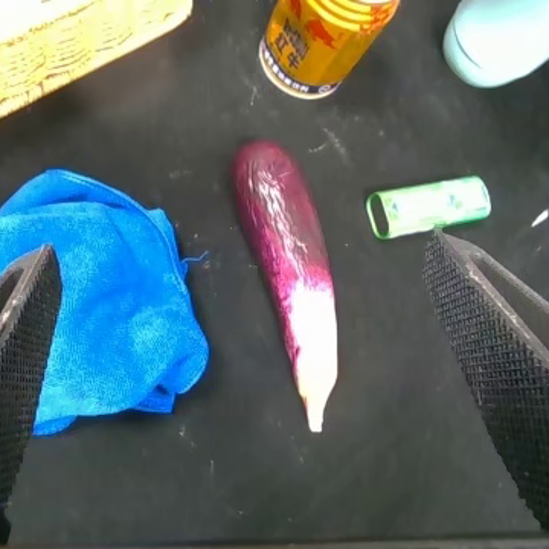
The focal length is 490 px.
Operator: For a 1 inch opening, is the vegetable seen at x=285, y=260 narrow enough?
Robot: No
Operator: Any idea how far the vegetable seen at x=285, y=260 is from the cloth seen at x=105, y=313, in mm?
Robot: 105
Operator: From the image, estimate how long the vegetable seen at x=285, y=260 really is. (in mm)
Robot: 151
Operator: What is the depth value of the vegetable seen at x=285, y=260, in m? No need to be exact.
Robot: 0.28
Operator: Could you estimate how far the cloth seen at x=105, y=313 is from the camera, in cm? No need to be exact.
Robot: 24
